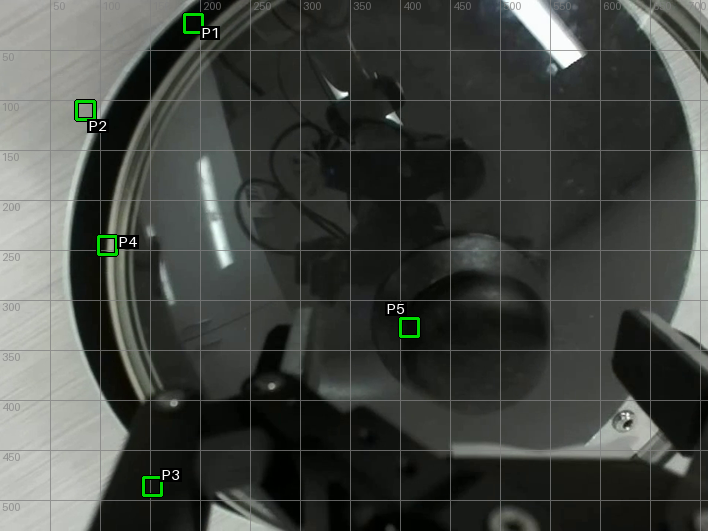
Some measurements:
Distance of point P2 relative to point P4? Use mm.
111 mm
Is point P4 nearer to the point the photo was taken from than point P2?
yep
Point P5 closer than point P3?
nope
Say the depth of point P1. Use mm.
174 mm
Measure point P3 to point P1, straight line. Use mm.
144 mm
